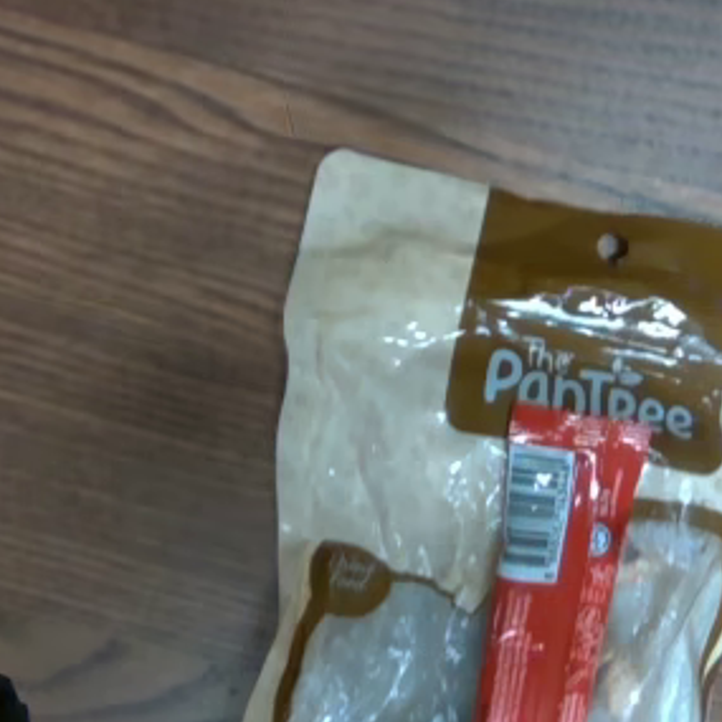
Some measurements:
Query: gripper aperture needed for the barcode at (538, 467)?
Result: 1.5 cm
